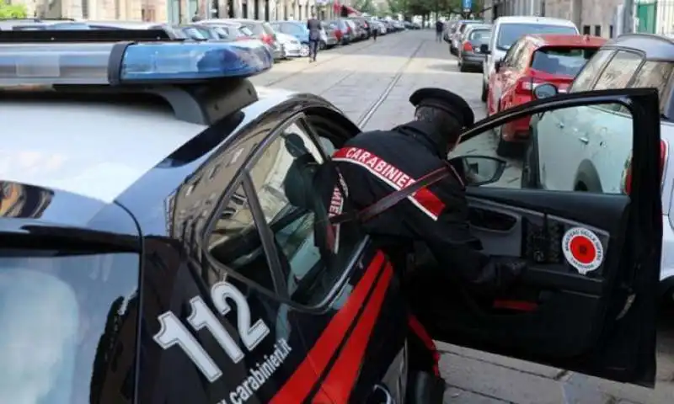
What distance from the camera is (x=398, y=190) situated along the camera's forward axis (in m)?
2.76

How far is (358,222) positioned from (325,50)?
43703mm

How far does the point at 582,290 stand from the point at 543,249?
9.1 inches

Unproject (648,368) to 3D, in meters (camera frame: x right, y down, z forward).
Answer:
(1.18, 0.63, 3.26)

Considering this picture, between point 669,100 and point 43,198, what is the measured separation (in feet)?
12.5

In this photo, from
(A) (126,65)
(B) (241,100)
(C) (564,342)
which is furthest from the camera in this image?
(C) (564,342)

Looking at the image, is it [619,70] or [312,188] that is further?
[619,70]

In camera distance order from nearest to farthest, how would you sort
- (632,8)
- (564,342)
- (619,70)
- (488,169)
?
(564,342) < (488,169) < (619,70) < (632,8)

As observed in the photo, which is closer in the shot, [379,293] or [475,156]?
[379,293]

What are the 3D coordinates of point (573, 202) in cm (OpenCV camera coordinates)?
(95, 0, 343)

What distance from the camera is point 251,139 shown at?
214cm

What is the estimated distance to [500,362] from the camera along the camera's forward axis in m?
4.68

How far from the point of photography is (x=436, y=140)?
3043 millimetres

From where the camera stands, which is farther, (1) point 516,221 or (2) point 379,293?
(1) point 516,221

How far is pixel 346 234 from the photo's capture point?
9.02 feet

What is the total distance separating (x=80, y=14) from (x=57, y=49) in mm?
34238

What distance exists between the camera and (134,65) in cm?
199

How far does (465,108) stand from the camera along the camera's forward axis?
320 cm

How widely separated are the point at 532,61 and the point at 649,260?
26.9 feet

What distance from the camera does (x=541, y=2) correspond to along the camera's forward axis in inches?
1650

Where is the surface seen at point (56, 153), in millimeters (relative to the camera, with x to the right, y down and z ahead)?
(-574, -99, 1754)

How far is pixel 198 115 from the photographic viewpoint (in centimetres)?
209

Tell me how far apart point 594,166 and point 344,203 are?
2.02 m
